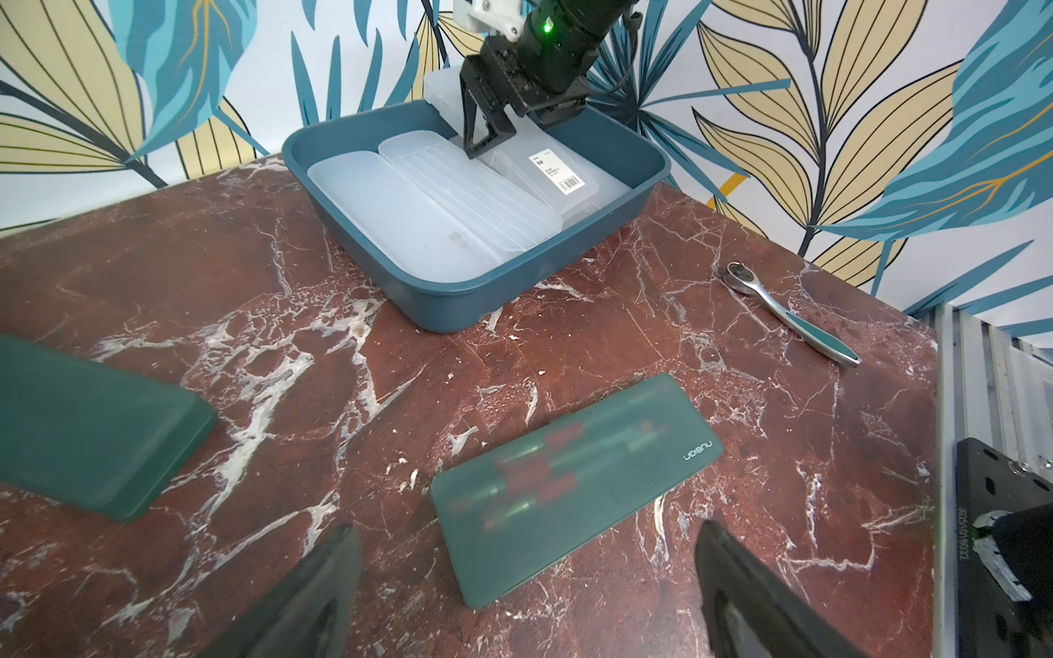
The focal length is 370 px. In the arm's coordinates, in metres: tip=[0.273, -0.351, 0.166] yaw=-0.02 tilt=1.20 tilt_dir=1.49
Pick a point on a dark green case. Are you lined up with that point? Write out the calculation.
Dark green case: at (100, 430)
Going straight down, the gripper lands at: (485, 605)
Offset right in the picture: about -0.228 m
Offset up in the picture: about 0.073 m
Picture right, in the arm's axes = (cos(yaw), sin(yaw)) = (cos(-0.02), sin(-0.02)) = (1.000, -0.020)
Picture up, in the arm's axes = (-sin(yaw), cos(yaw)) = (0.020, 1.000)
Move = offset right * picture right + offset up * picture up = -0.228 * (1.000, -0.020) + 0.073 * (0.020, 1.000) = (-0.227, 0.078) m
Goal = tip + move = (0.273, -0.351) + (-0.227, 0.078) = (0.046, -0.273) m
Length of the move = sqrt((-0.227)^2 + 0.078^2) = 0.240 m
Lined up (within 0.02 m)? 0.240 >= 0.02, so no
